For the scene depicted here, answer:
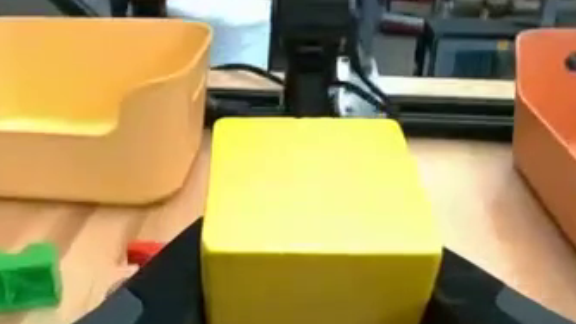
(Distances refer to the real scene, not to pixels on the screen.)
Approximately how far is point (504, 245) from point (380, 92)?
241 millimetres

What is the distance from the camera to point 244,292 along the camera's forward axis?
7.5 cm

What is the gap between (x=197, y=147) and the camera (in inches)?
20.43

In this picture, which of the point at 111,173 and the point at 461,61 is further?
the point at 461,61

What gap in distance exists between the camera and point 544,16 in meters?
3.02

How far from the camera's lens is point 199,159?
54.7 centimetres

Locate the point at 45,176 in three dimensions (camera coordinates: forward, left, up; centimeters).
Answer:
(45.1, 20.2, -1.2)

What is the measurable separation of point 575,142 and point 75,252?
47.6 centimetres

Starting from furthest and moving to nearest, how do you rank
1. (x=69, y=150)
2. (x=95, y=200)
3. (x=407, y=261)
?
(x=95, y=200) → (x=69, y=150) → (x=407, y=261)

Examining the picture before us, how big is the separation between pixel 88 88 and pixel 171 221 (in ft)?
0.69

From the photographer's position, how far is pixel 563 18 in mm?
3728

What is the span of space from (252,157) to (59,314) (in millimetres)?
325

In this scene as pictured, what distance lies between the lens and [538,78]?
0.54 metres

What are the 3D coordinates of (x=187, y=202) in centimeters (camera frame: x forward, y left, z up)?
(47.9, 8.8, -3.5)

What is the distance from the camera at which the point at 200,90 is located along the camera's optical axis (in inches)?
19.17

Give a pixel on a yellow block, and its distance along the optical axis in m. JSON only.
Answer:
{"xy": [318, 252], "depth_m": 0.072}

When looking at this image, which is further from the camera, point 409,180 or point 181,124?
point 181,124

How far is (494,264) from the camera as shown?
1.380ft
